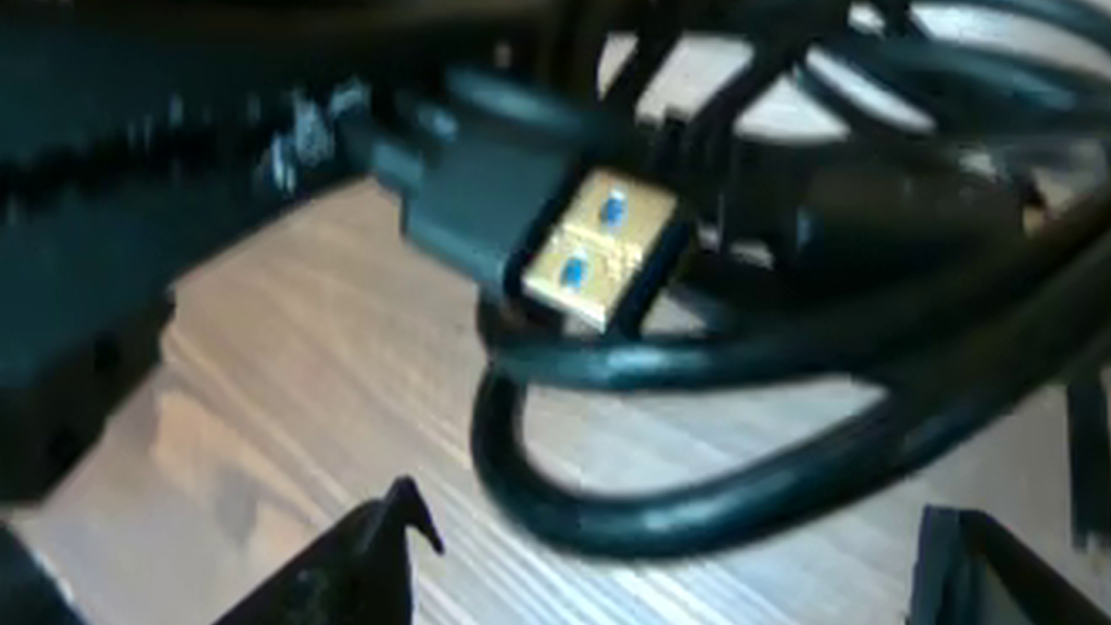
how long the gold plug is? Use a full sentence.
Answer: The length of the gold plug is about 17 mm.
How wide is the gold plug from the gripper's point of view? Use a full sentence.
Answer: For the gold plug, the width is 11 mm.
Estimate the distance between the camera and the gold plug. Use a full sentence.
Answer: The gold plug is at a depth of 125 mm.
